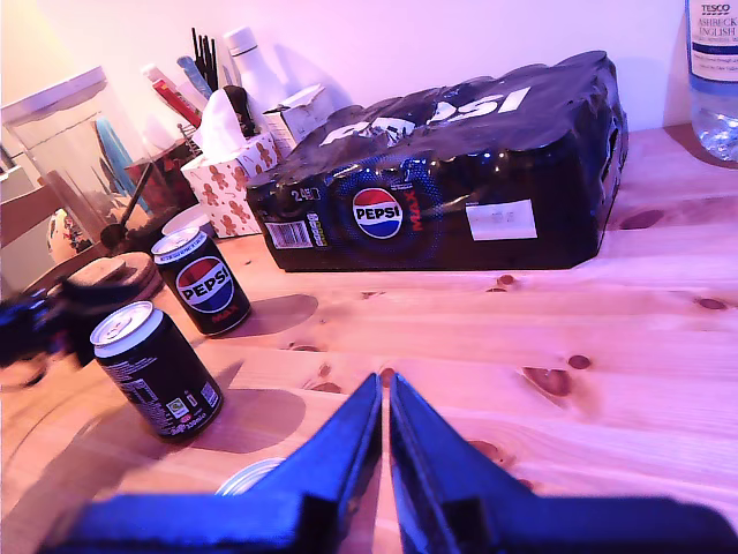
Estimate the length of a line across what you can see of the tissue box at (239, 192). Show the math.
True size ≈ 12.5 cm
Opposite edges: (227, 157), (253, 233)
Size in pixels = √((253 − 227)² + (233 − 157)²) = 80 px
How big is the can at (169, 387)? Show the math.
True size ≈ 12.5 cm
Opposite edges: (114, 313), (200, 430)
Size in pixels = √((200 − 114)² + (430 − 313)²) = 145 px
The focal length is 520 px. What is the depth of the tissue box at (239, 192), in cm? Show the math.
Depth = focal length × true size / size in pixels = 520 × 12.5 / 80 = 81.2 cm
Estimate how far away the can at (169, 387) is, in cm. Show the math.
Depth = focal length × true size / size in pixels = 520 × 12.5 / 145 = 44.8 cm
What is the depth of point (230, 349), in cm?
56.5
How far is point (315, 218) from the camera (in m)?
0.590
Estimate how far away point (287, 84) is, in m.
0.840
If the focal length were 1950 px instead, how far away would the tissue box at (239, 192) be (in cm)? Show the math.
Depth = focal length × true size / size in pixels = 1950 × 12.5 / 80 = 304.7 cm
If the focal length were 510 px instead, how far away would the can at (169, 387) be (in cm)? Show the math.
Depth = focal length × true size / size in pixels = 510 × 12.5 / 145 = 44.0 cm
